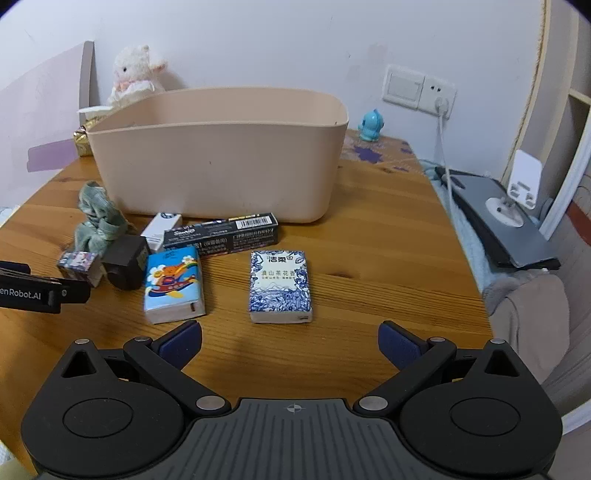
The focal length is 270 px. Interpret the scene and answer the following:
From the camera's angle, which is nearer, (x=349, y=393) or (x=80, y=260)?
(x=349, y=393)

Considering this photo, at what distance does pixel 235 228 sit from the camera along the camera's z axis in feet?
0.854

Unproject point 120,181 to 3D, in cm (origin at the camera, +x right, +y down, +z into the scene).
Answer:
(-19.7, -8.7, 25.6)

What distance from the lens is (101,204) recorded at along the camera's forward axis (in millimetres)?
219

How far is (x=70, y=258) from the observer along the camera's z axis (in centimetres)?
21.3

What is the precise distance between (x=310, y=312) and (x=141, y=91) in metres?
0.593

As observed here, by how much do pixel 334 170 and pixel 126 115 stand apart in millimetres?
306

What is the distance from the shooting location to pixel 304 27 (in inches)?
17.47

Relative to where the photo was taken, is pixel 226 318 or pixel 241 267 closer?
pixel 226 318

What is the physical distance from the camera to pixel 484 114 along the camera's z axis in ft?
1.653

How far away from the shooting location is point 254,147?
0.743 feet

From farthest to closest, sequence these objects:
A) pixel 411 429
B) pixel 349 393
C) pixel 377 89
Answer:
pixel 377 89, pixel 349 393, pixel 411 429

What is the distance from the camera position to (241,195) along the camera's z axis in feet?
0.880

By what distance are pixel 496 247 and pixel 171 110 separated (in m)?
0.607

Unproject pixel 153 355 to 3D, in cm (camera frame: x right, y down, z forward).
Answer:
(-4.6, 3.1, 7.7)

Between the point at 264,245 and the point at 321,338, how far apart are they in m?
0.115

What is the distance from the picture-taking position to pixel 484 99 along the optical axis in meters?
0.477

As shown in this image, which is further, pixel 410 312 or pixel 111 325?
pixel 410 312

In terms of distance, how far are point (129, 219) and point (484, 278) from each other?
1.802ft

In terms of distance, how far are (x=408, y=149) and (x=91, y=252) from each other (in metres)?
0.615

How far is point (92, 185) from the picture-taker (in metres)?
0.223

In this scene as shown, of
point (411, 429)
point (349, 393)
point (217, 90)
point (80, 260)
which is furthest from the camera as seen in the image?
point (217, 90)

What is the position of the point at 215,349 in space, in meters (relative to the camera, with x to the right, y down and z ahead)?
(-0.061, 0.069, 0.195)
